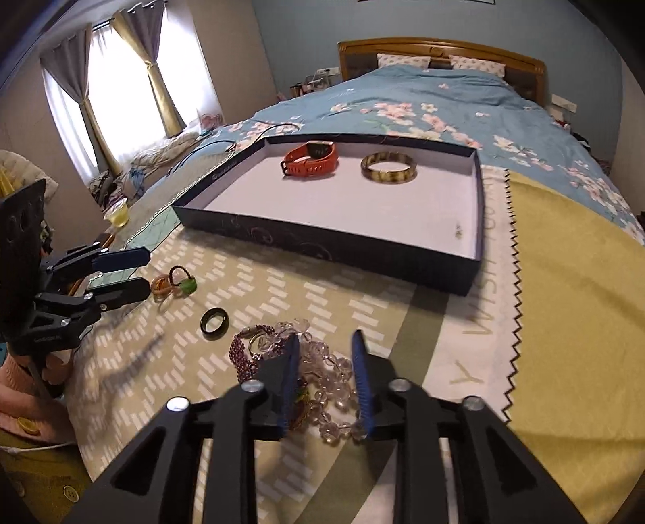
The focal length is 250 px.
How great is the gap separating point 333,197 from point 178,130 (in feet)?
8.54

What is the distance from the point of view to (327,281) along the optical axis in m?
0.17

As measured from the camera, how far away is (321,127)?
548 millimetres

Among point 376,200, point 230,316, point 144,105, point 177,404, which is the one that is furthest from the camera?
point 144,105

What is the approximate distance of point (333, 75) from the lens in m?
1.84

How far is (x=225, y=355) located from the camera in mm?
143

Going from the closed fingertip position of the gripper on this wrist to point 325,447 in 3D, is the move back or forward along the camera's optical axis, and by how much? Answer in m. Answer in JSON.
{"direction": "back", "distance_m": 0.029}

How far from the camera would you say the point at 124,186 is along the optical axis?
1421mm

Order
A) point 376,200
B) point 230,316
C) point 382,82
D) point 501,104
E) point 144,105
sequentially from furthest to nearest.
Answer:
1. point 144,105
2. point 382,82
3. point 501,104
4. point 376,200
5. point 230,316

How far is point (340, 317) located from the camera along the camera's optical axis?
5.81 inches

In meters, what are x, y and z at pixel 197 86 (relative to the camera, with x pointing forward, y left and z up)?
(1.705, 1.290, 1.973)

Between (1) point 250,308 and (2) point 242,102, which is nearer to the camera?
(1) point 250,308

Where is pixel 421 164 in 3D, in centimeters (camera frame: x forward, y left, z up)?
(25.0, -11.3, 13.4)

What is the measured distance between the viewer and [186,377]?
5.34 inches

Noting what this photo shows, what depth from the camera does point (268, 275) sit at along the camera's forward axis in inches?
7.12

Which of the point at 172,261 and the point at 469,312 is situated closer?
the point at 469,312

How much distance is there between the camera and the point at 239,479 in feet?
0.14

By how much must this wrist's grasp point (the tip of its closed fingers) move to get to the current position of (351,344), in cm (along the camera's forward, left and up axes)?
(0.5, -1.4, 0.0)

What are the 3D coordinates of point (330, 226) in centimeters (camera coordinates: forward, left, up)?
(20.3, -0.6, 4.4)

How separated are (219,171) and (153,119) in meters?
2.53

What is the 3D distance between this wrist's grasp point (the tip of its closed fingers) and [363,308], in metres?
0.04

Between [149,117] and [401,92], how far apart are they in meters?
2.35

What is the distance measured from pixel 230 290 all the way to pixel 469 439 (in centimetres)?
17.4

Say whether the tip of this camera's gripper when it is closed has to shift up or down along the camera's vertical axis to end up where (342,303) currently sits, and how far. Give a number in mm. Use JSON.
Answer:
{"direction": "up", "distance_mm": 21}

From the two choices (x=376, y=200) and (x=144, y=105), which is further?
(x=144, y=105)

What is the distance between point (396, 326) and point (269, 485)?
0.11m

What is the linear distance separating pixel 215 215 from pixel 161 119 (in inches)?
104.77
